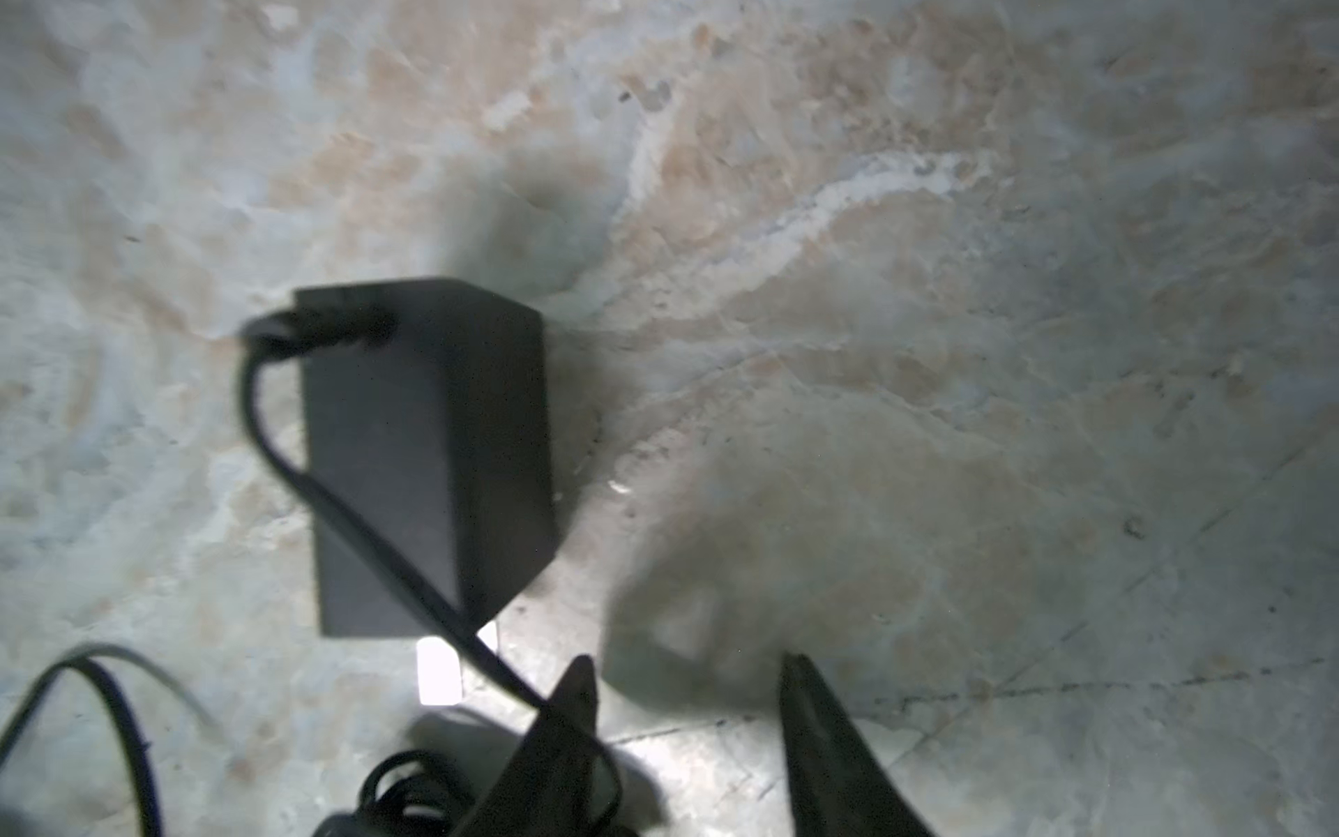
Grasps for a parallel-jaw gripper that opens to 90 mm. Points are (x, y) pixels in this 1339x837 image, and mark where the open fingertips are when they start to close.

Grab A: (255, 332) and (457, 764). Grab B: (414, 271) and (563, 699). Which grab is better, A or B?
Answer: B

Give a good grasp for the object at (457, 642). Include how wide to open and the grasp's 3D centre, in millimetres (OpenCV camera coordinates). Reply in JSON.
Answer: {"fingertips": [[459, 693], [462, 201]], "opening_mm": 83, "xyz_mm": [-41, 7, 85]}

